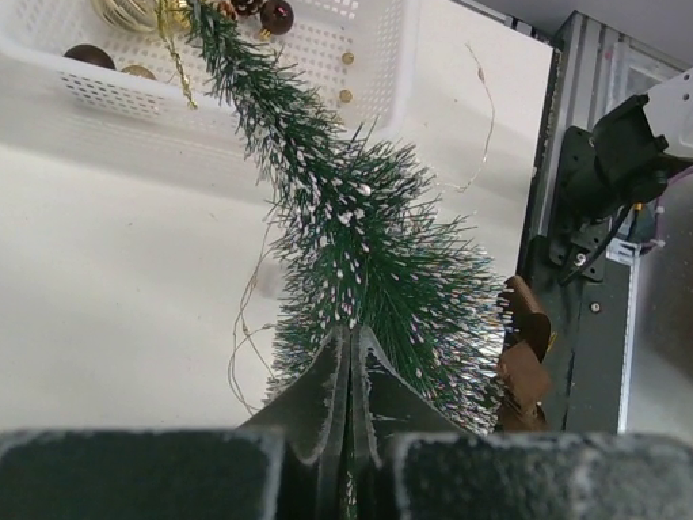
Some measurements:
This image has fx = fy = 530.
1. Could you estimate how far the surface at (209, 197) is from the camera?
52.5cm
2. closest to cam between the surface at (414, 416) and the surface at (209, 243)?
The surface at (414, 416)
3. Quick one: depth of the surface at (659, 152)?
47.1cm
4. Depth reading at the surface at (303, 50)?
61.3cm
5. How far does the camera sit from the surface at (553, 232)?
58.2cm
